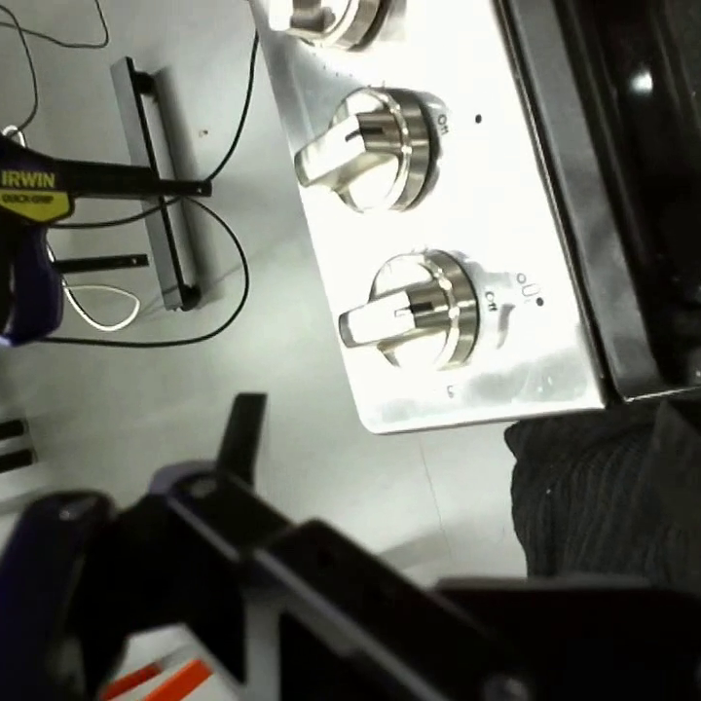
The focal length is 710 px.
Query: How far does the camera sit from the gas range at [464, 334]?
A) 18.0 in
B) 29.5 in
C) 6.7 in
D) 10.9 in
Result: D
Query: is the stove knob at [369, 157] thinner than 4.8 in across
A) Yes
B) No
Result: A
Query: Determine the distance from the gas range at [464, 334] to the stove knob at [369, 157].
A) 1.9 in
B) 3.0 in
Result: B
